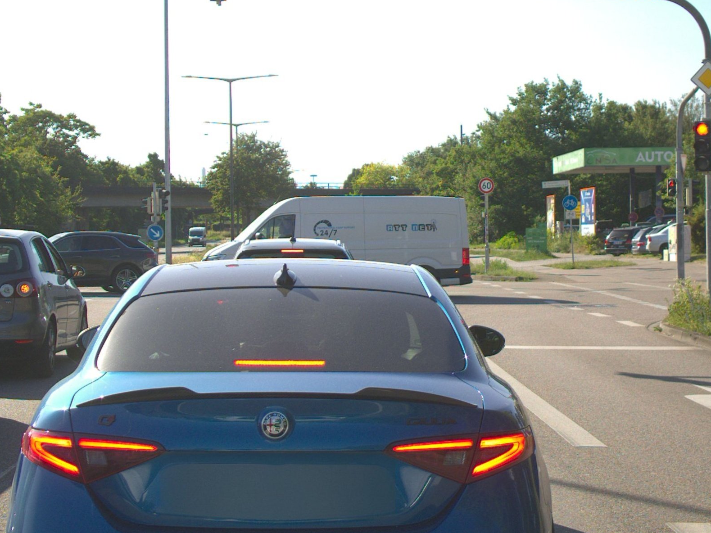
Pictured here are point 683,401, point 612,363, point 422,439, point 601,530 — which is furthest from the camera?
point 612,363

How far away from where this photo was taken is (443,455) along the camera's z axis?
465 centimetres

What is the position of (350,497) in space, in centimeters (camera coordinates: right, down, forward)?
(-1, 68, 459)

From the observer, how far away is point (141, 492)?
4.62 metres

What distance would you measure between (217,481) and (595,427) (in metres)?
8.50

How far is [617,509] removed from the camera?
28.6 ft

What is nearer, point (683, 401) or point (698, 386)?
point (683, 401)

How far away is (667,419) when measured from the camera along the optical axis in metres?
13.3

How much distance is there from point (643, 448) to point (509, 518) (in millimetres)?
6827

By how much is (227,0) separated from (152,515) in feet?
66.9

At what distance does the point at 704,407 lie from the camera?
46.7 feet

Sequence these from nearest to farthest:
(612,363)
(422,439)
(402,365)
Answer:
1. (422,439)
2. (402,365)
3. (612,363)

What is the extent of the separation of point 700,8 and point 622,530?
18.0 m

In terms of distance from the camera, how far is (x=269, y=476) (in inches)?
181

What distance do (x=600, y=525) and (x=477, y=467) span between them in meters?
3.81

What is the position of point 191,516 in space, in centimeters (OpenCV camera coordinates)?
(-47, 71, 442)

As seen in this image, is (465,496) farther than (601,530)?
No

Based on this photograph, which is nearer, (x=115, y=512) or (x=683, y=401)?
(x=115, y=512)

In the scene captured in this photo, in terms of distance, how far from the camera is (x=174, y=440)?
4.59 m

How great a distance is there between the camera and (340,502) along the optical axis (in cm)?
460

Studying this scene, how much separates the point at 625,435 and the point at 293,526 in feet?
25.6

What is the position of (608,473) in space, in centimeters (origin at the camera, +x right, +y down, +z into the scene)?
(165, 134, 1008)

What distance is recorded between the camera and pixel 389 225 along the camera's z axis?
38.1 meters
